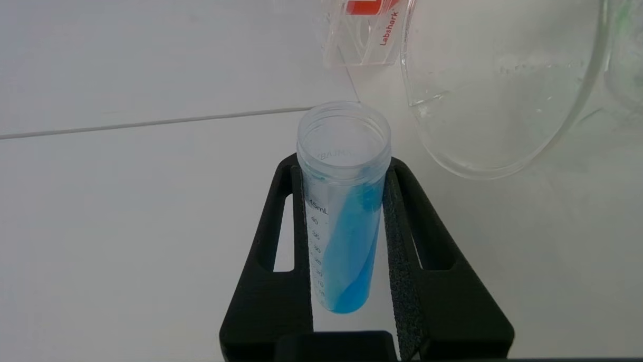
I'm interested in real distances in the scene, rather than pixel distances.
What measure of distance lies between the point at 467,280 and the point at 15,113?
1.442ft

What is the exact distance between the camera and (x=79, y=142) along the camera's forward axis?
1.098 ft

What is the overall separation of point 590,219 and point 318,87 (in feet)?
1.026

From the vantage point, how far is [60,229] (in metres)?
0.297

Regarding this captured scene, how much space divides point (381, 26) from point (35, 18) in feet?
1.339

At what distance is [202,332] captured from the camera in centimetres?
28.3

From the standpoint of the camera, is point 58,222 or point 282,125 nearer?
point 58,222

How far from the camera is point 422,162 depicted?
35.5cm

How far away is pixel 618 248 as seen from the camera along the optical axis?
0.588 feet

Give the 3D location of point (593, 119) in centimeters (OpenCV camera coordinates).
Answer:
(14.3, -3.2, 17.9)

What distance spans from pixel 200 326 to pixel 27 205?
19.3 centimetres

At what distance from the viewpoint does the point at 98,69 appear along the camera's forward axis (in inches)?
14.81

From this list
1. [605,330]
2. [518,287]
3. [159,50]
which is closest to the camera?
[605,330]

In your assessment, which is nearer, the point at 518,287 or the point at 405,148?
the point at 518,287

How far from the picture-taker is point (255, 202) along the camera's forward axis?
0.341m

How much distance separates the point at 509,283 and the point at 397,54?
0.757ft

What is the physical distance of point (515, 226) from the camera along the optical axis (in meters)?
0.246

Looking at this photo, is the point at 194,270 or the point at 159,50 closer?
the point at 194,270

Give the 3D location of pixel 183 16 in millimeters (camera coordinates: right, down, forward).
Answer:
(-179, -214, 436)

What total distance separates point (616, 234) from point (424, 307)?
17.3 cm

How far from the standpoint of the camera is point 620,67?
6.28 inches

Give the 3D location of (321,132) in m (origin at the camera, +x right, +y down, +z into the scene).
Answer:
(0.000, -0.017, 0.121)

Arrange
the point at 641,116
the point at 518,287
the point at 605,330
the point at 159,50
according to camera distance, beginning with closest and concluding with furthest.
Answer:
the point at 641,116
the point at 605,330
the point at 518,287
the point at 159,50
